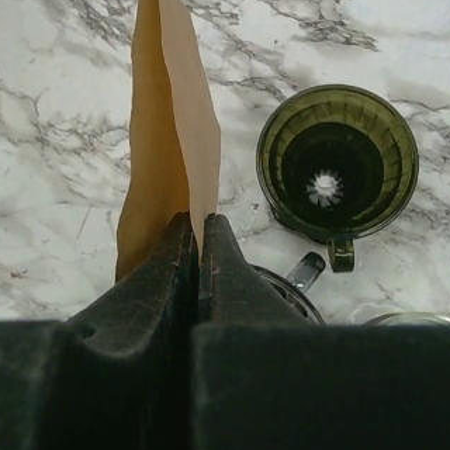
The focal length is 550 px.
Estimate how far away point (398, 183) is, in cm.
36.7
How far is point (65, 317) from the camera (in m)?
0.435
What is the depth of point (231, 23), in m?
0.489
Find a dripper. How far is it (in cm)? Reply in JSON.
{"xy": [338, 161], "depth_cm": 43.0}
